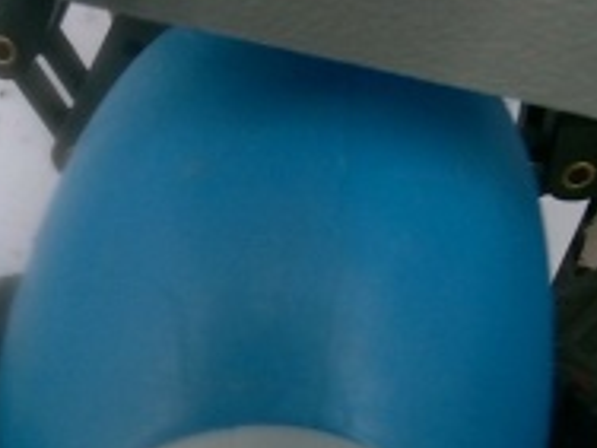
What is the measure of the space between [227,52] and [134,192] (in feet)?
0.064

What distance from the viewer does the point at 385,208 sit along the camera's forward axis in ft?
0.243

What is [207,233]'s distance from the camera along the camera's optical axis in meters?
0.070

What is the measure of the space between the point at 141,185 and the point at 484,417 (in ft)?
0.141

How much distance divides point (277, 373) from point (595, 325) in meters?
0.501

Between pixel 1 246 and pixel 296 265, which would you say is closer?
pixel 296 265

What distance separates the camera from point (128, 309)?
0.068 metres

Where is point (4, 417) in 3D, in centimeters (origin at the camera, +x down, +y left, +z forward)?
(2.2, 3.3, 7.1)

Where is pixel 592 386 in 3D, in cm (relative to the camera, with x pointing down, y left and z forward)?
(1.9, -3.3, 8.6)

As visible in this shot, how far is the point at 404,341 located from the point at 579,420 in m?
0.026

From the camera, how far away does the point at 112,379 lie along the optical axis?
6.6 centimetres

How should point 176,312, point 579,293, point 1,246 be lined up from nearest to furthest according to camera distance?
1. point 176,312
2. point 1,246
3. point 579,293

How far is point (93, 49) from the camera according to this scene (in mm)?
333

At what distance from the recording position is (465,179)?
0.081 meters

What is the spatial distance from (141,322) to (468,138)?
0.138ft

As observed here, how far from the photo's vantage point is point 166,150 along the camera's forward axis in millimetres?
75

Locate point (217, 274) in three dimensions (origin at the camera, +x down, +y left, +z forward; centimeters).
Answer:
(0.5, 0.8, 6.9)

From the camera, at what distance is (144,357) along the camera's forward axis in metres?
0.066

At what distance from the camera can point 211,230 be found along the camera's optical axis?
0.231ft

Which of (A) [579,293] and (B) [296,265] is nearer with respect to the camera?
(B) [296,265]

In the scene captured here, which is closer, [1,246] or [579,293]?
[1,246]

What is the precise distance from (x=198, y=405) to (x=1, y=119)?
1.018ft

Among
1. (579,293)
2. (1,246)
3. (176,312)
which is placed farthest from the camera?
(579,293)
